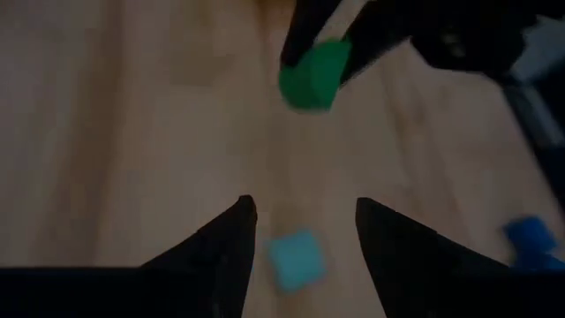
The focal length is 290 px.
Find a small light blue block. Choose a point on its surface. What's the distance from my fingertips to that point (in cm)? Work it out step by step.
Where the fingertips would meet: at (311, 212), depth: about 11.0 cm
Small light blue block: at (295, 252), depth: about 18.5 cm
Forward = object depth - fingertip depth = 18.5 - 11.0 = 7.5 cm
Right of the fingertips: about -0.3 cm
Down from the fingertips: about 3.9 cm
Total distance = sqrt(forward^2 + right^2 + down^2) = sqrt(7.5^2 + (-0.3)^2 + 3.9^2) = 8.5 cm
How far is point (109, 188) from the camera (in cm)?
18.2
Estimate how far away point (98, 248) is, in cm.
16.7
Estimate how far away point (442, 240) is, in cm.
7.1
